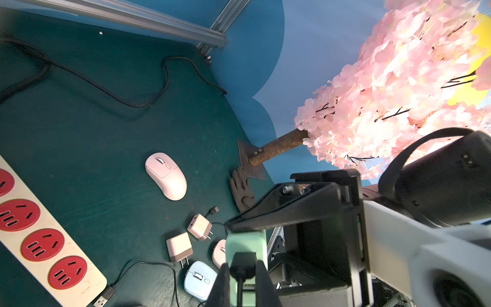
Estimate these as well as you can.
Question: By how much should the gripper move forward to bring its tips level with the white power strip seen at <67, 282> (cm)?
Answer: 7.0 cm

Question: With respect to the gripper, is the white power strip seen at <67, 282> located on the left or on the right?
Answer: left

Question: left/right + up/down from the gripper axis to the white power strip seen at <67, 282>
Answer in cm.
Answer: 22.2 cm to the left, then 13.0 cm down

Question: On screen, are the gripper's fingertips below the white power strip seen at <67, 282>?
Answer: no

